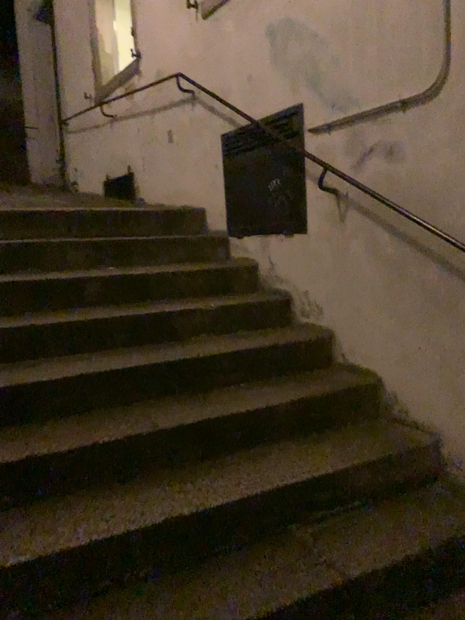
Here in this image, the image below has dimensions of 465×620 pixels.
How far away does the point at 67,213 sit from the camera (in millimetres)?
3334

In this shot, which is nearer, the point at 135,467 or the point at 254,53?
the point at 135,467

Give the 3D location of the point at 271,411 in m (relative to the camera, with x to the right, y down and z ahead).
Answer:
(0.16, 0.44, 2.09)

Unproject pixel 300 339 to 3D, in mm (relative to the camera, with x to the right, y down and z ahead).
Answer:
(335, 175, 2508)

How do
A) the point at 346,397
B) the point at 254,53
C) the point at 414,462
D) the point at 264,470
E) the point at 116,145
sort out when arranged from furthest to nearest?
1. the point at 116,145
2. the point at 254,53
3. the point at 346,397
4. the point at 414,462
5. the point at 264,470

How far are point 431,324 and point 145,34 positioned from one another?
343cm

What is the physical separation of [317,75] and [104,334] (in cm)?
156

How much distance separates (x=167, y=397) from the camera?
2.13 metres

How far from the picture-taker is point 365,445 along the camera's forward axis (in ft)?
6.65

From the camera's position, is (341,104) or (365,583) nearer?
(365,583)

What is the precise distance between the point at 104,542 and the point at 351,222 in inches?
63.9

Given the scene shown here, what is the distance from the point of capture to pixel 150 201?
4125 millimetres

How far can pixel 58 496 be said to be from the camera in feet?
5.50

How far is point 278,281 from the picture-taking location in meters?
2.84

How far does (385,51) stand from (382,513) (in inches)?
69.5

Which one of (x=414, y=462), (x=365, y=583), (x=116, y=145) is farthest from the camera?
(x=116, y=145)

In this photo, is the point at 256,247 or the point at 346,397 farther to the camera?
the point at 256,247

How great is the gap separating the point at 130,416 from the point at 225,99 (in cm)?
206

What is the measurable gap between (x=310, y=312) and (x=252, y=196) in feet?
2.58

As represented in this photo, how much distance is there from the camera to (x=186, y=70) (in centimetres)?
354

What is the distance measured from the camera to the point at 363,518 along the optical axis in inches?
70.1

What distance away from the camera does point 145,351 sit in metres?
2.30

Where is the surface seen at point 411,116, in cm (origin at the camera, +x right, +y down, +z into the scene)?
(69, -72, 198)
